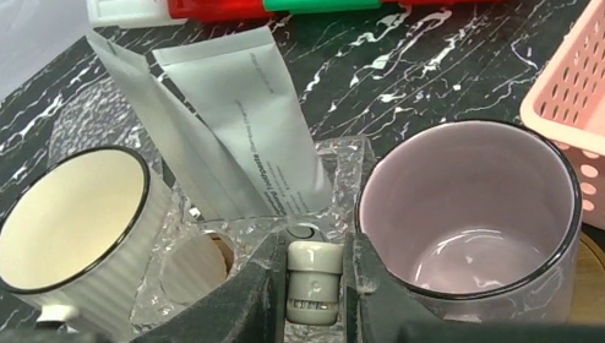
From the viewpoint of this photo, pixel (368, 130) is 42 cm away.
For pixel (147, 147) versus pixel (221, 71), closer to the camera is pixel (221, 71).
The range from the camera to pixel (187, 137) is 22 cm.
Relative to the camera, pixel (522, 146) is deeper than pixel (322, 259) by 9 cm.
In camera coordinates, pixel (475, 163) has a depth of 24 cm.
